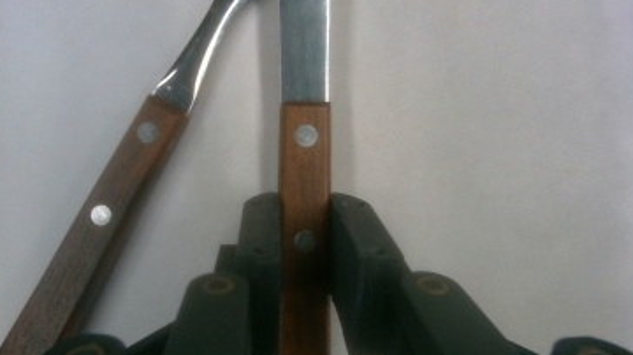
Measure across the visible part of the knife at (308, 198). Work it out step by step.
True size ≈ 1.2 cm
Edges: (278, 198), (329, 198)
Size in the image = 329 − 278 = 51 px
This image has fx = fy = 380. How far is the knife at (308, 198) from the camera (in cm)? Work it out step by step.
Depth = focal length × true size ÷ size in the image = 380 × 1.2 ÷ 51 = 8.9 cm
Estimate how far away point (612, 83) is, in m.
0.123
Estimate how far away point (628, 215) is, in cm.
12.1
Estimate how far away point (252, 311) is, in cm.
6.9
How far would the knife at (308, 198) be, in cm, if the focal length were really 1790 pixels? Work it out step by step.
Depth = focal length × true size ÷ size in the image = 1790 × 1.2 ÷ 51 = 42.1 cm
